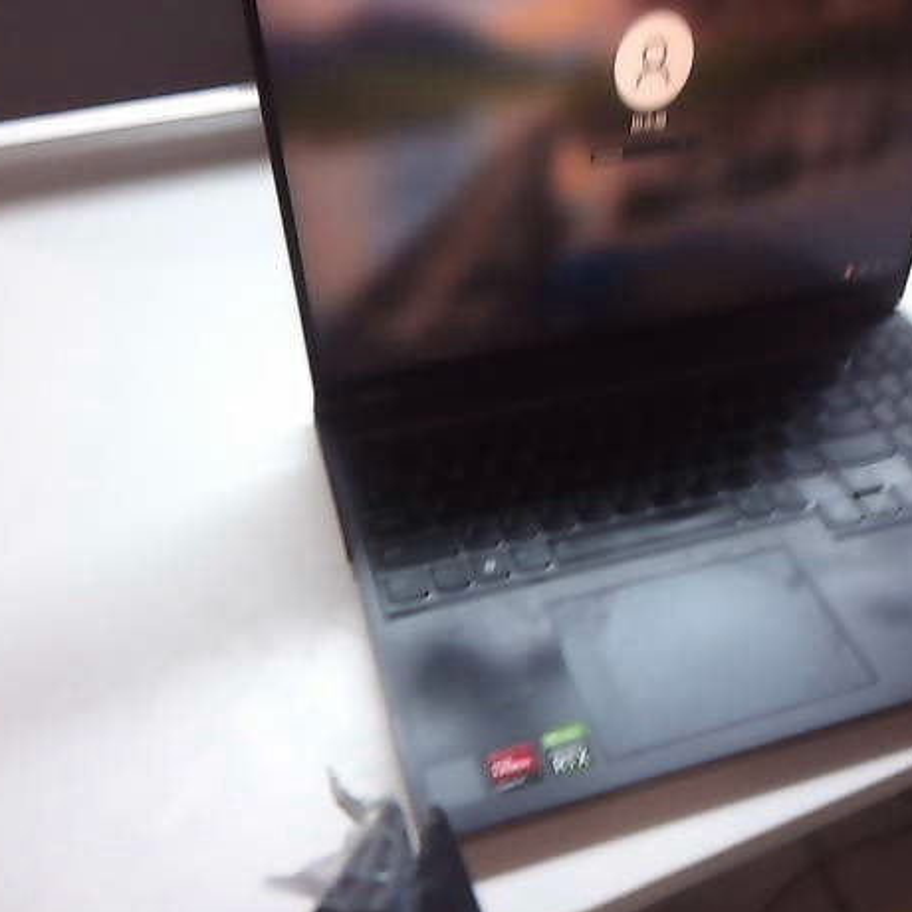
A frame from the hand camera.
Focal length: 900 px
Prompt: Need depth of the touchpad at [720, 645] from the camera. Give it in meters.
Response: 0.385 meters.

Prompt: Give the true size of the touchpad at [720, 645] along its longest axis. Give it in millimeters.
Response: 119 millimeters.

